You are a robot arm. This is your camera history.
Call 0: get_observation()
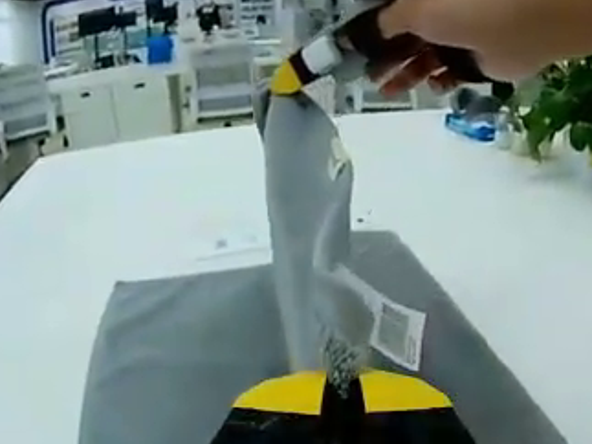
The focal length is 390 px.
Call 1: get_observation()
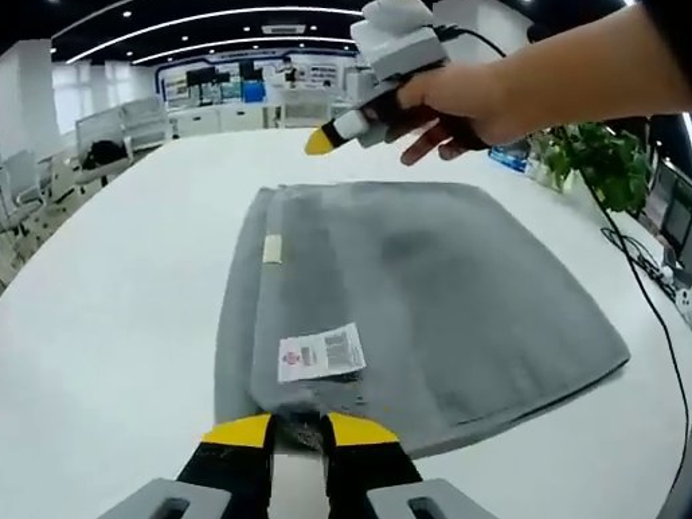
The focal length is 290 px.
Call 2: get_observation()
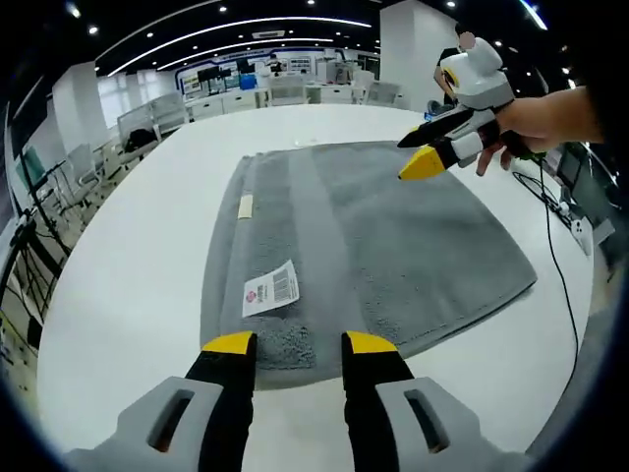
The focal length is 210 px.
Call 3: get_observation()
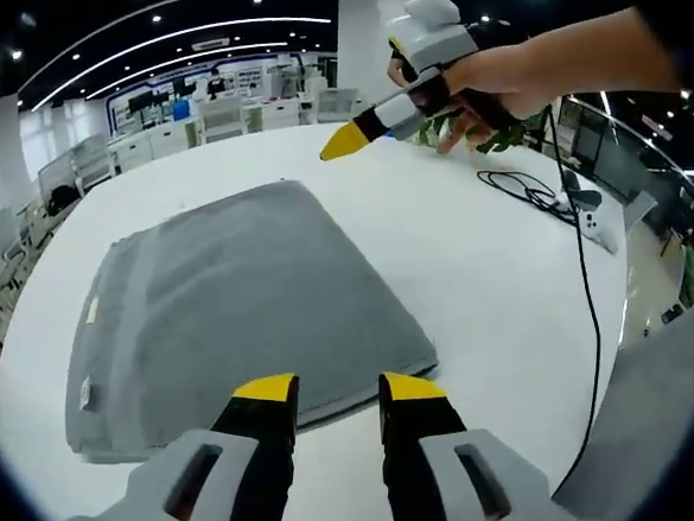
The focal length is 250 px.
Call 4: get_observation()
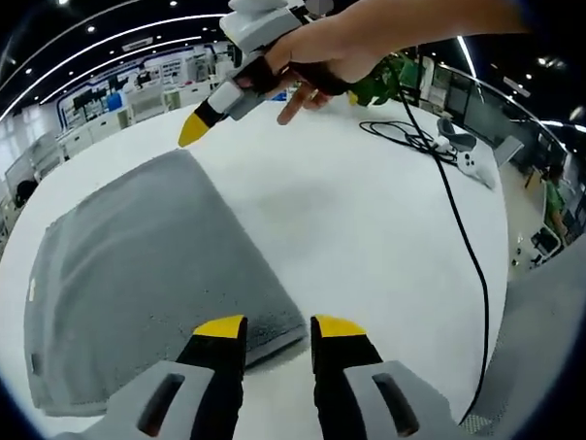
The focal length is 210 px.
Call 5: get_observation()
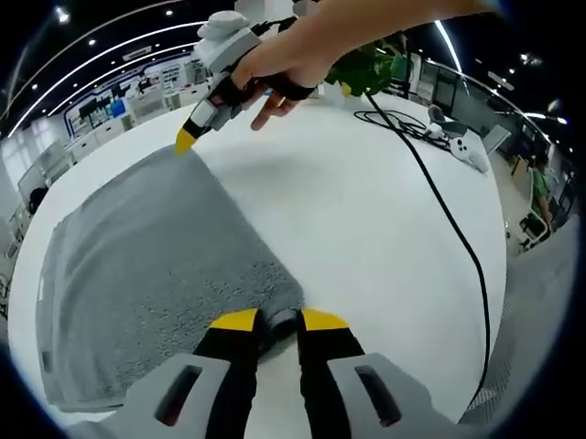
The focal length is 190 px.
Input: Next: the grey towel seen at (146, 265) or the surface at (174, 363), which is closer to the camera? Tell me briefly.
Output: It looks like the surface at (174, 363) is nearer.
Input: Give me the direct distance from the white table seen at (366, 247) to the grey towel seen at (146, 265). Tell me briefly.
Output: approx 19.7cm
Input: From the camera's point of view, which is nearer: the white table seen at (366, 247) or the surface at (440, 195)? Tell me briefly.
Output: the white table seen at (366, 247)
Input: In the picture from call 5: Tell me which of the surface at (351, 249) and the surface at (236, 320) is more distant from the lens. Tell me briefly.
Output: The surface at (351, 249) is more distant.
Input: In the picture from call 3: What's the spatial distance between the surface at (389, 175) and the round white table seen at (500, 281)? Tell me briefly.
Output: approx 32.4cm
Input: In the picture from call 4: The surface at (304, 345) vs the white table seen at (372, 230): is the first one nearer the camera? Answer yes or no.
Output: Yes.
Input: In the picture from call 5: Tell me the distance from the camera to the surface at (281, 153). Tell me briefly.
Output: 28.1cm, roughly.
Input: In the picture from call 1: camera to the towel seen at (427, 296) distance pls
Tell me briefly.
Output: Depth: 22.3cm.
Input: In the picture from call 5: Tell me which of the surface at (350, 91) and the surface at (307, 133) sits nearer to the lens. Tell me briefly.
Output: Going with the surface at (307, 133).
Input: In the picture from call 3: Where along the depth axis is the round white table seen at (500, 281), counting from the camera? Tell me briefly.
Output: It's about 26.2cm away.
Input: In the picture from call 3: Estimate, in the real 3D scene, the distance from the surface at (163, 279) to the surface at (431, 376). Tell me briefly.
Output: 30.1cm or so.
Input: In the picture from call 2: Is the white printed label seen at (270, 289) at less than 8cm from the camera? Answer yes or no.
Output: No.
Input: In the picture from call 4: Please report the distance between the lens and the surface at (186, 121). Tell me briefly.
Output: 17.5cm or so.
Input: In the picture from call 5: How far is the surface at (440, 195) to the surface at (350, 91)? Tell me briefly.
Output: 44.8cm
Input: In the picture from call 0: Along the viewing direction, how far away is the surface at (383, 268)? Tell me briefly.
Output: 45.5cm, roughly.
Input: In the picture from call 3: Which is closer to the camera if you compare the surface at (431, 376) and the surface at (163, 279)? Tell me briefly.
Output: The surface at (431, 376), it seems.
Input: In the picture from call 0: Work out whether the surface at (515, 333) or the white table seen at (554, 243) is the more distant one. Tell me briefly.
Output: Probably the white table seen at (554, 243).
